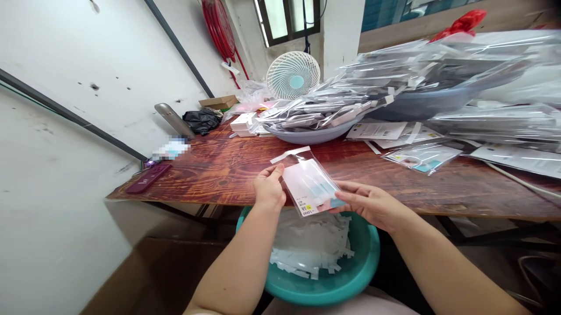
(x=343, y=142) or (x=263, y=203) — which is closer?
(x=263, y=203)

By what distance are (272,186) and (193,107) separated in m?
1.003

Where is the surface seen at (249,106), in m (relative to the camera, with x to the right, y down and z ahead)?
(-0.160, -0.440, 0.901)

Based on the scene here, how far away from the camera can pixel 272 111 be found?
50.7 centimetres

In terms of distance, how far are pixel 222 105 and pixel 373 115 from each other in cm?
86.5

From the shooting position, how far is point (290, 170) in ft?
0.999

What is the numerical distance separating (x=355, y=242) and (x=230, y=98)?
1.096 meters

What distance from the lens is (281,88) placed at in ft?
1.812

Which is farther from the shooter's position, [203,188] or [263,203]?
[203,188]

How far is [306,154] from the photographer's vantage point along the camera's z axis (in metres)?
0.309

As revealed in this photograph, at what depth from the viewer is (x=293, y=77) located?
0.516 metres

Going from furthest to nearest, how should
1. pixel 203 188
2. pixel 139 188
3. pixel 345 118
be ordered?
pixel 139 188 → pixel 203 188 → pixel 345 118

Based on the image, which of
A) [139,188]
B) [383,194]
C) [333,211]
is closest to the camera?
[383,194]

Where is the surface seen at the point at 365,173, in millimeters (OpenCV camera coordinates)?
(227, 55, 342)

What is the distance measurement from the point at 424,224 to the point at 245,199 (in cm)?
33.1

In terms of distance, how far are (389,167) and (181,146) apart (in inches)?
34.45

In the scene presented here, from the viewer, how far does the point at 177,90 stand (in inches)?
32.60

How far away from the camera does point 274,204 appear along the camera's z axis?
25.9 centimetres

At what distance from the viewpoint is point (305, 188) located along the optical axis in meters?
0.279

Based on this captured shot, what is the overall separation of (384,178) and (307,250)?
301mm

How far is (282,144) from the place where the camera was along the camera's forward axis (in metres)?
0.536

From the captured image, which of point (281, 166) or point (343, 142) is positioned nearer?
point (281, 166)

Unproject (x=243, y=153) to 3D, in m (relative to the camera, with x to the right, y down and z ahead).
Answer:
(-0.123, -0.018, 0.541)
